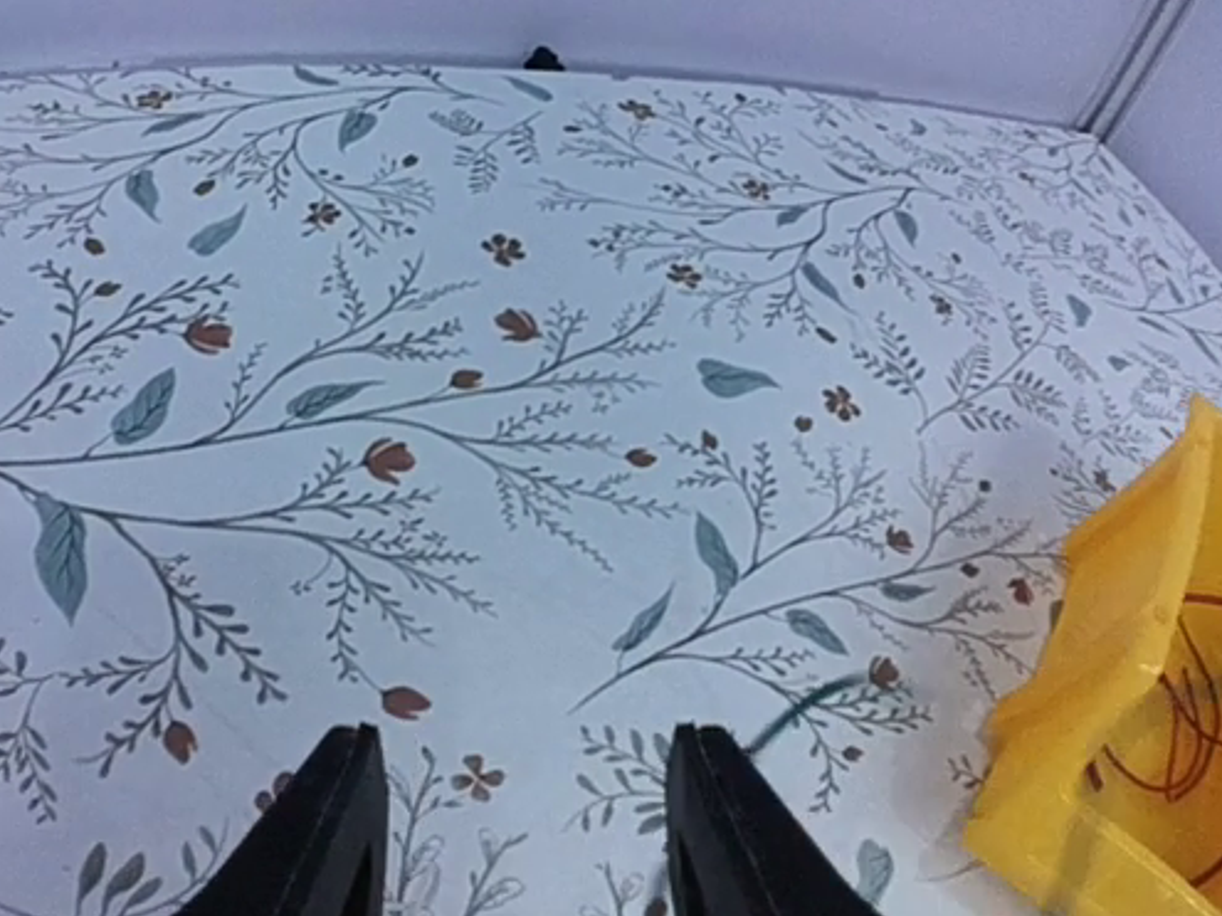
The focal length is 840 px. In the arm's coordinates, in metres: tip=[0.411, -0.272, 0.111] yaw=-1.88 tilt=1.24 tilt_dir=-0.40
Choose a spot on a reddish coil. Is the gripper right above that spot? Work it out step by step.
Reddish coil: at (1213, 685)
Going straight down, the gripper lands at: (419, 874)
Error right in the image ≈ 0.305 m
Error up in the image ≈ 0.040 m
Image right, in the arm's axes = (cos(yaw), sin(yaw)) = (cos(-1.88), sin(-1.88)) = (-0.304, -0.953)
Image up, in the arm's axes = (-sin(yaw), cos(yaw)) = (0.953, -0.304)
Move = error right · image right + error up · image up = 0.305 · (-0.304, -0.953) + 0.040 · (0.953, -0.304) = (-0.055, -0.303) m
New position = tip + move = (0.411, -0.272) + (-0.055, -0.303) = (0.356, -0.575) m
Length of the move = √((-0.055)² + (-0.303)²) = 0.308 m
Lined up (within 0.02 m)? 0.308 ≥ 0.02, so no
